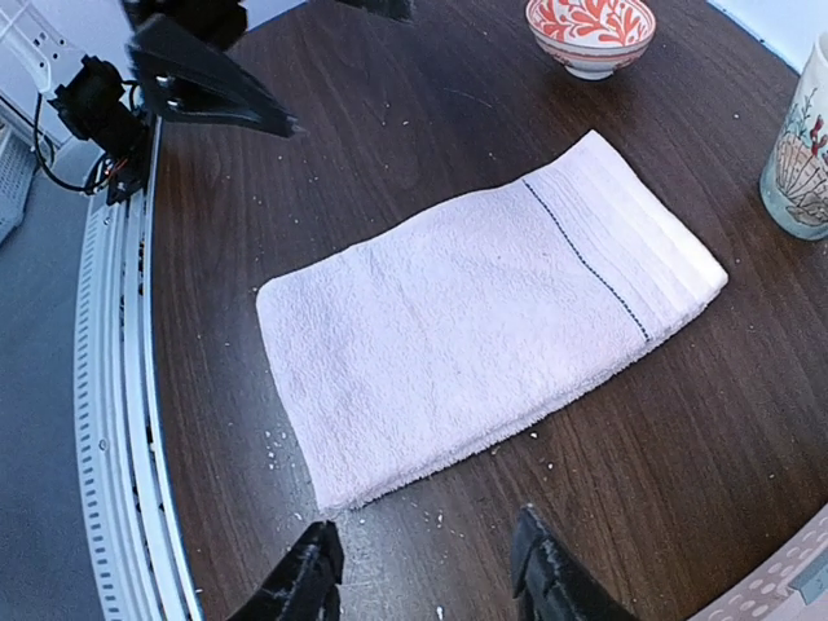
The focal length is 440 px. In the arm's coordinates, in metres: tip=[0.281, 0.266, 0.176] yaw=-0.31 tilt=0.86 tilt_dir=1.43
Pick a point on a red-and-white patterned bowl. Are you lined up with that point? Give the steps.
Red-and-white patterned bowl: pixel (608, 29)
Spot straight below the gripper: (483, 513)
Gap right in the picture ≈ 0.163 m
Gap up in the picture ≈ 0.390 m
Picture right, in the arm's axes = (cos(yaw), sin(yaw)) = (cos(-0.31), sin(-0.31)) = (0.952, -0.305)
Picture up, in the arm's axes = (-sin(yaw), cos(yaw)) = (0.305, 0.952)
Move = gap right × picture right + gap up × picture up = 0.163 × (0.952, -0.305) + 0.390 × (0.305, 0.952) = (0.274, 0.322) m
Target = tip + move = (0.281, 0.266) + (0.274, 0.322) = (0.555, 0.588) m
Length of the move = √(0.274² + 0.322²) = 0.423 m
Lined up (within 0.02 m)? 0.423 ≥ 0.02, so no
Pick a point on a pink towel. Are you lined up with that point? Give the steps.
Pink towel: pixel (430, 342)
Spot straight below the gripper: (483, 513)
Gap right in the picture ≈ -0.028 m
Gap up in the picture ≈ 0.109 m
Picture right, in the arm's axes = (cos(yaw), sin(yaw)) = (cos(-0.31), sin(-0.31)) = (0.952, -0.305)
Picture up, in the arm's axes = (-sin(yaw), cos(yaw)) = (0.305, 0.952)
Move = gap right × picture right + gap up × picture up = -0.028 × (0.952, -0.305) + 0.109 × (0.305, 0.952) = (0.007, 0.112) m
Target = tip + move = (0.281, 0.266) + (0.007, 0.112) = (0.288, 0.378) m
Length of the move = √(0.007² + 0.112²) = 0.112 m
Lined up (within 0.02 m)? 0.112 ≥ 0.02, so no
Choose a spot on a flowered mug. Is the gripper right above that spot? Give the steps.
Flowered mug: pixel (792, 174)
Spot straight below the gripper: (483, 513)
Gap right in the picture ≈ 0.238 m
Gap up in the picture ≈ 0.179 m
Picture right, in the arm's axes = (cos(yaw), sin(yaw)) = (cos(-0.31), sin(-0.31)) = (0.952, -0.305)
Picture up, in the arm's axes = (-sin(yaw), cos(yaw)) = (0.305, 0.952)
Move = gap right × picture right + gap up × picture up = 0.238 × (0.952, -0.305) + 0.179 × (0.305, 0.952) = (0.281, 0.098) m
Target = tip + move = (0.281, 0.266) + (0.281, 0.098) = (0.562, 0.364) m
Length of the move = √(0.281² + 0.098²) = 0.298 m
Lined up (within 0.02 m)? 0.298 ≥ 0.02, so no
